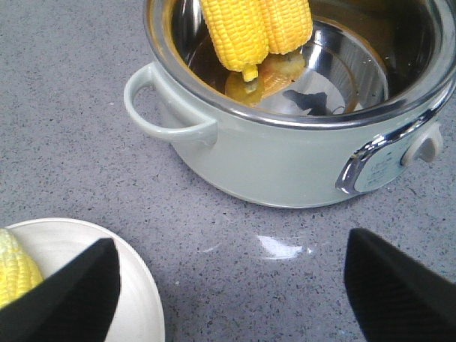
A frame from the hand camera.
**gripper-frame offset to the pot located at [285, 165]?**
Right by 1.5 in, down by 0.9 in and forward by 5.4 in.

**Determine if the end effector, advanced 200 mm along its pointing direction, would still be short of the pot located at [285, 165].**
No.

